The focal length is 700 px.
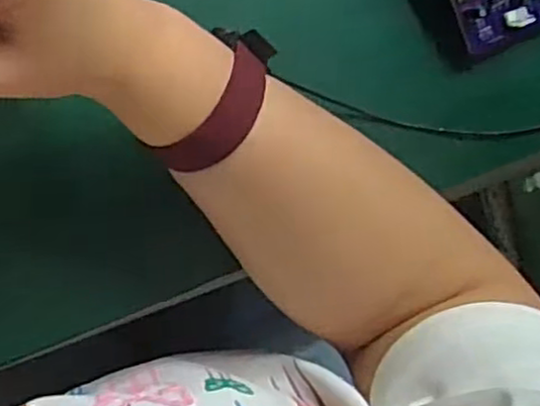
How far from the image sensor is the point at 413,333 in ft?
1.087

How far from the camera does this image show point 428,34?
1.325ft

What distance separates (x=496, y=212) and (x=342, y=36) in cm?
38.8

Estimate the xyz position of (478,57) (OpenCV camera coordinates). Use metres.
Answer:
(0.116, -0.083, 0.410)

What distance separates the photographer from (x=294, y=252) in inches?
12.79

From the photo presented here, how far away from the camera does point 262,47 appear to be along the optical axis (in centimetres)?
30.8

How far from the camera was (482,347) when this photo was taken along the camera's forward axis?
30.9cm

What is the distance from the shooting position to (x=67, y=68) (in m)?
0.236

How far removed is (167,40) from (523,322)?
0.606ft

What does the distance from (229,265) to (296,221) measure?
0.058m

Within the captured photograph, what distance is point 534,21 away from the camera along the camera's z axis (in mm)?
396

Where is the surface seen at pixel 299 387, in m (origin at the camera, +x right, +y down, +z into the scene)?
(0.012, 0.084, 0.350)

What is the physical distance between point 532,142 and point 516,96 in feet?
0.100

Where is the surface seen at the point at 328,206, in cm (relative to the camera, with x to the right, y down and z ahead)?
(2.4, 0.0, 31.6)

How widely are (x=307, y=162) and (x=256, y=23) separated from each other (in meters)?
0.113

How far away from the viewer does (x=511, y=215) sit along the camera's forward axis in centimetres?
74.5

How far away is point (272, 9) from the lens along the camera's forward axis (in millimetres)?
389
